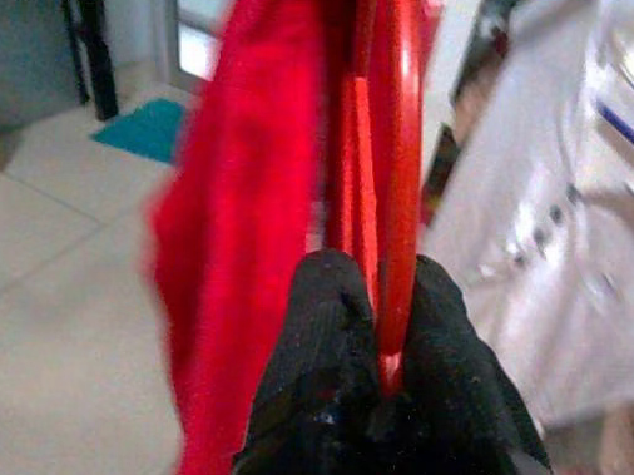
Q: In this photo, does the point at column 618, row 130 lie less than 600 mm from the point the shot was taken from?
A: Yep.
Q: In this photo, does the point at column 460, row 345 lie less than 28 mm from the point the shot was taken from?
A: Nope.
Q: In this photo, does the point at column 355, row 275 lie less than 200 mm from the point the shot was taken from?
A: Yep.
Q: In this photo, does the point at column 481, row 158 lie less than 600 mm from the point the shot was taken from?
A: Yep.
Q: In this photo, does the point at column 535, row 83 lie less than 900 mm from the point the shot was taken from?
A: Yep.
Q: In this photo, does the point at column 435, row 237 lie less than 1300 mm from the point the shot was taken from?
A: Yep.
